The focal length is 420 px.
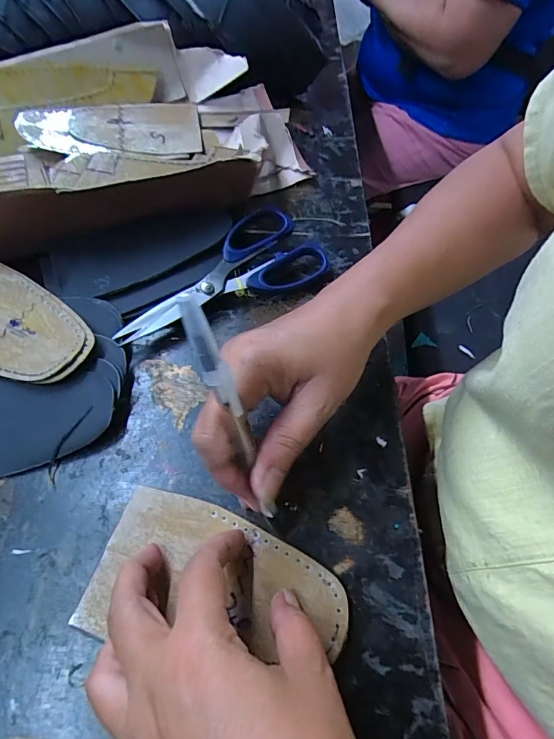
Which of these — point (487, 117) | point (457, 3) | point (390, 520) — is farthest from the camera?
point (487, 117)

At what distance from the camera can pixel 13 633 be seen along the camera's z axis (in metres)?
0.227

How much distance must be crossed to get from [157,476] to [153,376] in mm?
80

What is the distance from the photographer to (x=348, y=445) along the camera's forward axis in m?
0.288

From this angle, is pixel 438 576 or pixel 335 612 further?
pixel 438 576

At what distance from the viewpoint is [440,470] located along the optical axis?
0.987ft

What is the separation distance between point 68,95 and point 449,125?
0.662 meters

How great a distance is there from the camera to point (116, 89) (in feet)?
1.489

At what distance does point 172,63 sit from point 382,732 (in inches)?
23.59

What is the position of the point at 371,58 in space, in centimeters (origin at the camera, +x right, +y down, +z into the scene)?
(17.8, -58.6, 80.0)

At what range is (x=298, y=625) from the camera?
196 millimetres

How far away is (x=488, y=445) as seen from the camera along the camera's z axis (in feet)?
0.857

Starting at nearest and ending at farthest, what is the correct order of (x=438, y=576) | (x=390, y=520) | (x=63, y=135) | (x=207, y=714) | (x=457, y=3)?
(x=207, y=714), (x=390, y=520), (x=438, y=576), (x=63, y=135), (x=457, y=3)

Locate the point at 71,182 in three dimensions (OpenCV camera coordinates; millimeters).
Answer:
(-191, -174, 395)

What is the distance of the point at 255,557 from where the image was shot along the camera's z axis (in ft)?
0.805

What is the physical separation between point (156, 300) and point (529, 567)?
0.305m

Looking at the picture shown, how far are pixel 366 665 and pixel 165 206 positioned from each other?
1.229ft

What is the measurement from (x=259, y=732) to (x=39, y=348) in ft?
0.882

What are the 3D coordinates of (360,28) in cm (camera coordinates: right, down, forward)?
(28.8, -117.9, 146.7)

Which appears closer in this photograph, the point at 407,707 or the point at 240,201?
the point at 407,707

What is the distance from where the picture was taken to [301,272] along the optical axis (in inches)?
15.25

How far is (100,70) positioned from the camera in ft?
1.450

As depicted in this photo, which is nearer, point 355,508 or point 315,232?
point 355,508
